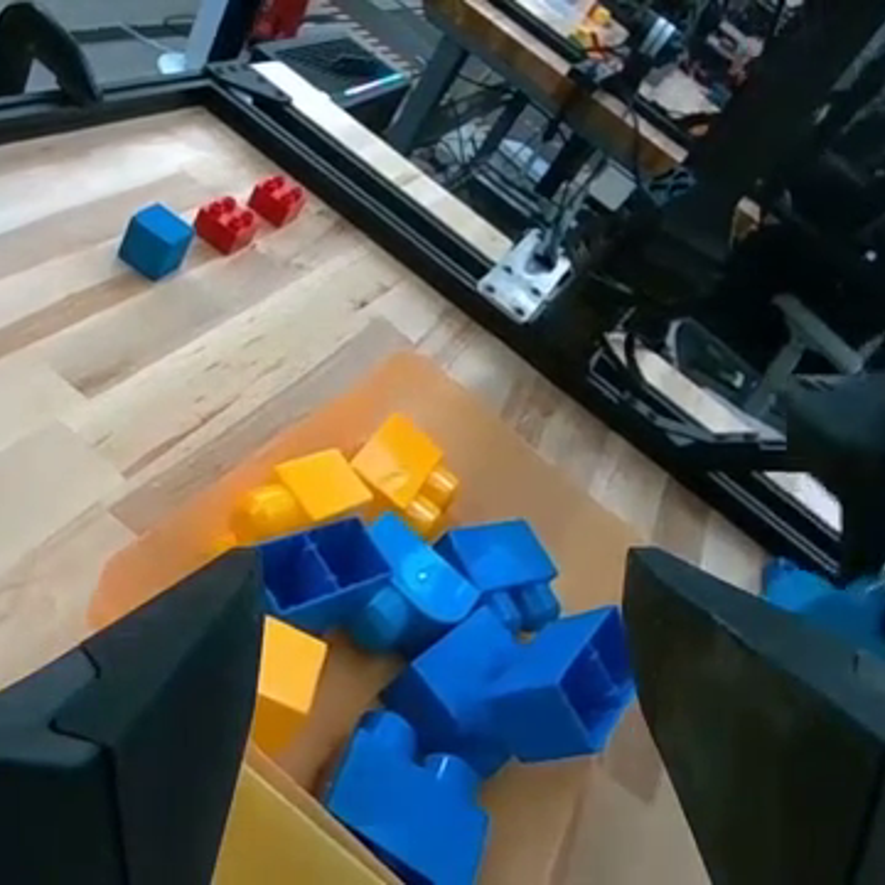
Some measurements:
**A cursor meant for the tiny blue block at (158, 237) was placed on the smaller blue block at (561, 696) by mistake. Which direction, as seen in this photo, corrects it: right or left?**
Left.

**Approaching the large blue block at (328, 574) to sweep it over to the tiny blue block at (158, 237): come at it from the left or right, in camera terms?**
Right.

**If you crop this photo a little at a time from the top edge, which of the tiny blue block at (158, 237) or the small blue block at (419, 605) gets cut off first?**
The tiny blue block.

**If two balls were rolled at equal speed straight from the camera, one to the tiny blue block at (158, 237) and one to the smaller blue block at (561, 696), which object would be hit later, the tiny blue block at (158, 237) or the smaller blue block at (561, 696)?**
The tiny blue block.

